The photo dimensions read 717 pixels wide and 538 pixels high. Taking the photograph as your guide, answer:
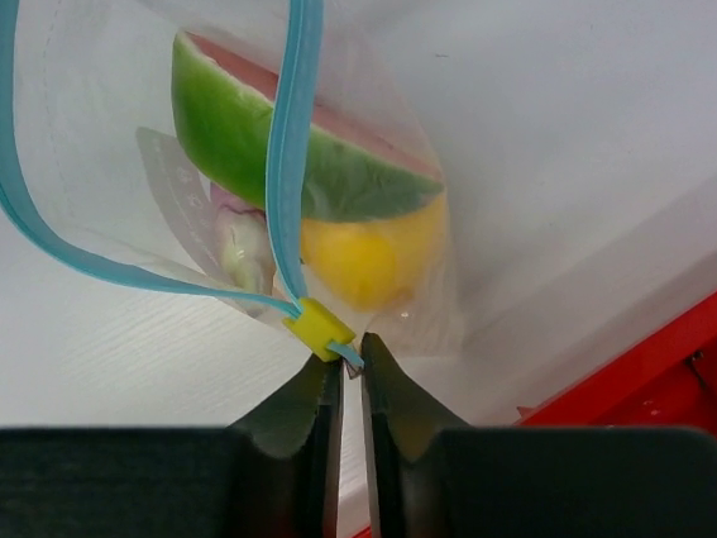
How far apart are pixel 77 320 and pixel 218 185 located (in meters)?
0.158

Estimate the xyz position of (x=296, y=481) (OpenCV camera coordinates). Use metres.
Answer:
(-0.008, 0.026, 0.060)

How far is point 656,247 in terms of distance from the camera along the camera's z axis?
0.906 ft

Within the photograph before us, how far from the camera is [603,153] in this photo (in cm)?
29.0

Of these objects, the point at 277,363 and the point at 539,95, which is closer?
the point at 277,363

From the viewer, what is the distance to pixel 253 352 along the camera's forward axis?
0.281 metres

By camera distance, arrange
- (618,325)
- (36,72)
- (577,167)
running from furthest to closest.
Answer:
(36,72) → (577,167) → (618,325)

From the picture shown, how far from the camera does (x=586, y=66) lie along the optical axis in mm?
303

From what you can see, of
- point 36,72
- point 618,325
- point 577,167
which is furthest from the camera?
point 36,72

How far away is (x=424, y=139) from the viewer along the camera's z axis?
301 millimetres

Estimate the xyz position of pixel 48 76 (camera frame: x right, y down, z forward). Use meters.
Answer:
(-0.208, -0.129, 0.331)

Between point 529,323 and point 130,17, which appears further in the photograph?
point 130,17

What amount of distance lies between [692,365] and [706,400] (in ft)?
0.070

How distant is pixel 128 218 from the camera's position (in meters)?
0.305

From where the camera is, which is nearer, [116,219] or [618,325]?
[618,325]

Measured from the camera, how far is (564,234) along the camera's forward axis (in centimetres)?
28.2

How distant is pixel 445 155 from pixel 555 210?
0.235 feet

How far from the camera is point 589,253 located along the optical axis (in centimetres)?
27.8

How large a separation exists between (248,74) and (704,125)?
26.5 cm

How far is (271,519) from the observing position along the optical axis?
0.171ft

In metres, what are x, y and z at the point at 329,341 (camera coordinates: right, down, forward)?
(-0.008, 0.019, 0.133)

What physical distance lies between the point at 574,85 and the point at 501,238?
10.7cm
